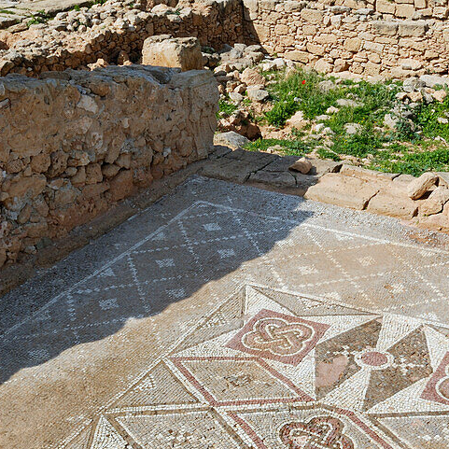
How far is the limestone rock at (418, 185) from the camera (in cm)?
628.9
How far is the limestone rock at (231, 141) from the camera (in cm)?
825.8
